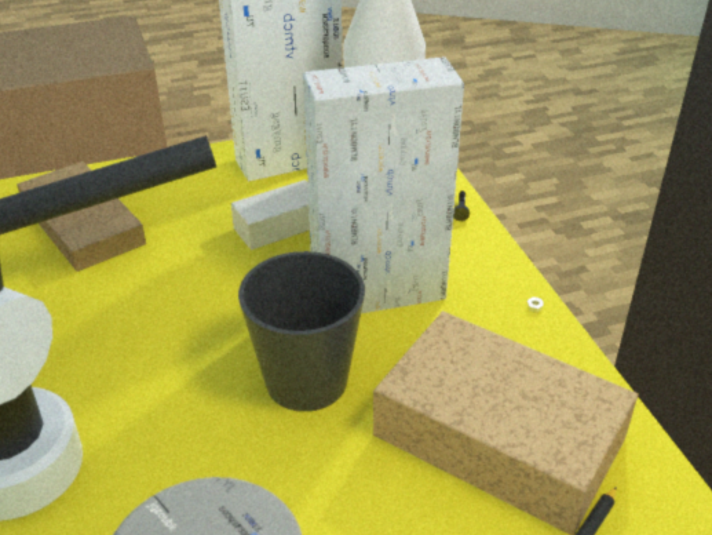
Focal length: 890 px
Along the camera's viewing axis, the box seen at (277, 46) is 693 mm out.
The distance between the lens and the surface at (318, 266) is 561 mm.
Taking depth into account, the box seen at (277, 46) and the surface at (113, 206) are 178 mm apart.
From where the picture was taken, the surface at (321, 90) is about 523 mm away.
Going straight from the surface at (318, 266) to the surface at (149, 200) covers 235 mm.
